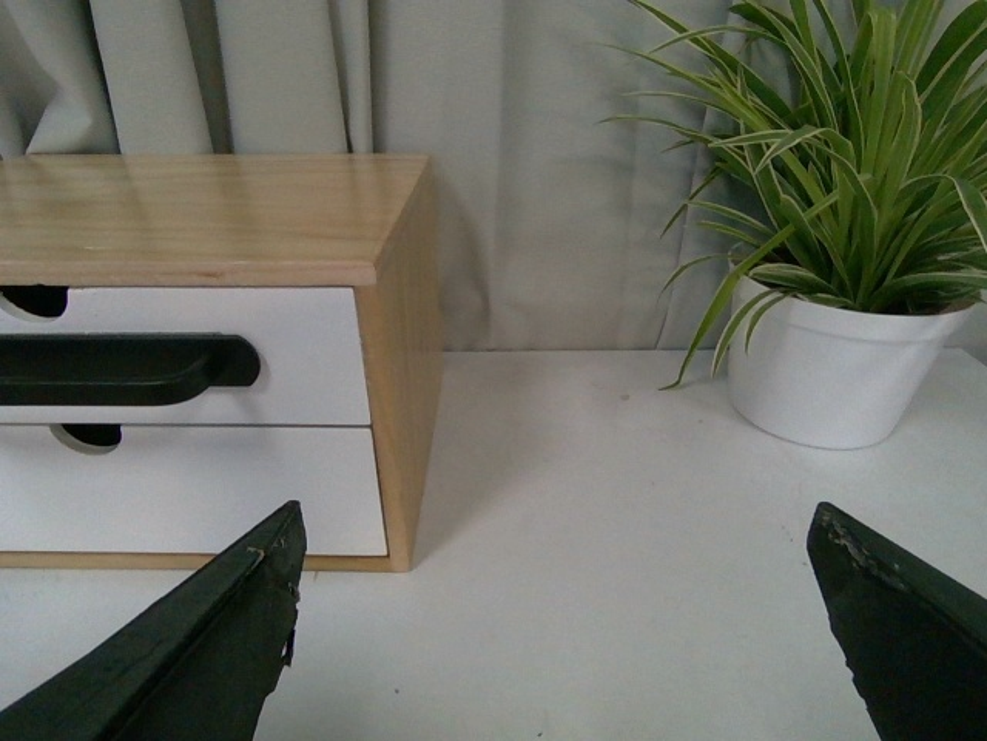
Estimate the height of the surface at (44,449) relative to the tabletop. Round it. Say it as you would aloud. ten centimetres
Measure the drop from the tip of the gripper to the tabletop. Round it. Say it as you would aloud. twenty-four centimetres
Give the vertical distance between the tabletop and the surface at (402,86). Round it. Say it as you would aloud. twenty-six centimetres
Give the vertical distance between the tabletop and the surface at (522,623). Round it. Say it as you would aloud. zero centimetres
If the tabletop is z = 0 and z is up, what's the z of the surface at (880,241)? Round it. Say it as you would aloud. seventeen centimetres
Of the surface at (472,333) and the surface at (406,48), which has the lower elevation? the surface at (472,333)
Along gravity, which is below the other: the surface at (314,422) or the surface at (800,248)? the surface at (314,422)
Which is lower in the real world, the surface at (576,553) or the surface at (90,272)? the surface at (576,553)
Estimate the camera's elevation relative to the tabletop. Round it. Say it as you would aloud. thirty-one centimetres
